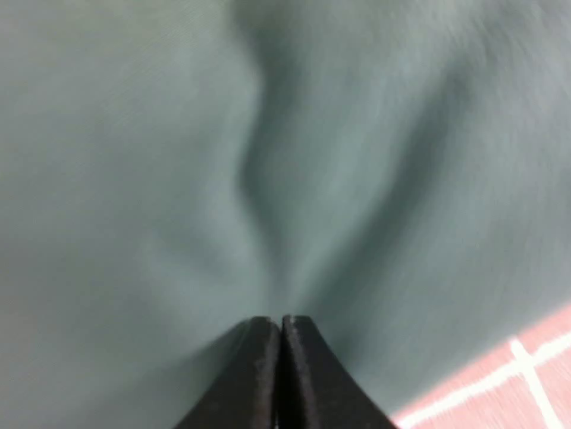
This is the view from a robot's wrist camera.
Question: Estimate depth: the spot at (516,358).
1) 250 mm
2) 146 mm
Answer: 2)

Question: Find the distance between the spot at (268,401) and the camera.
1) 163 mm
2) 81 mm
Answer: 2)

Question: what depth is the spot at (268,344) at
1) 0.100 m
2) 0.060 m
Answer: 1)

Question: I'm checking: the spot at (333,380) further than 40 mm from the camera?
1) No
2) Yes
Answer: 2)

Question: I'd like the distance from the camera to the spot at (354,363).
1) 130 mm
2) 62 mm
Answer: 1)

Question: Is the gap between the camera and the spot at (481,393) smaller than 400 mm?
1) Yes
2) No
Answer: 1)

